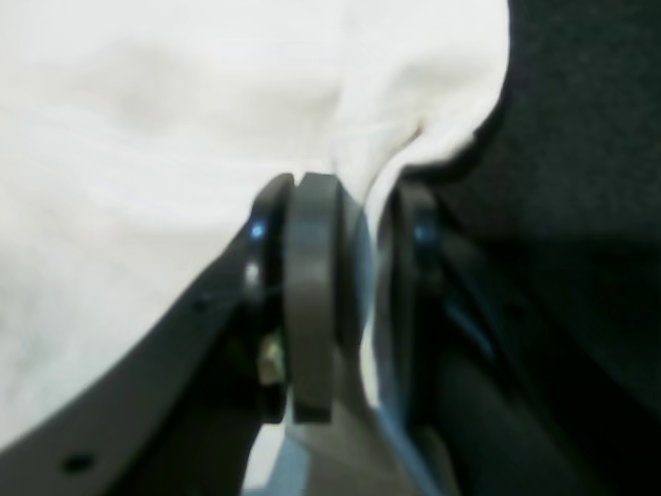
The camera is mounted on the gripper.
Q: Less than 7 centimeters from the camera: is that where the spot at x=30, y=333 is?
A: No.
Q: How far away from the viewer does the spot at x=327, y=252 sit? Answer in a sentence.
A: The depth of the spot at x=327, y=252 is 9.3 centimeters.
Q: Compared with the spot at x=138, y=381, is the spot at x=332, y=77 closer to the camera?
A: No.
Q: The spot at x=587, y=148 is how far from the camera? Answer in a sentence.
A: The spot at x=587, y=148 is at a depth of 11.7 centimeters.
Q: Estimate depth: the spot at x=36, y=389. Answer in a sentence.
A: The camera sees the spot at x=36, y=389 at a depth of 14.0 centimeters.
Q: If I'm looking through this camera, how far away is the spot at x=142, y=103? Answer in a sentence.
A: Relative to the camera, the spot at x=142, y=103 sits at a depth of 12.9 centimeters.
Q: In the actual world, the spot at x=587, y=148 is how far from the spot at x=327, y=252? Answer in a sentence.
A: Between the spot at x=587, y=148 and the spot at x=327, y=252, the distance is 6.2 centimeters.
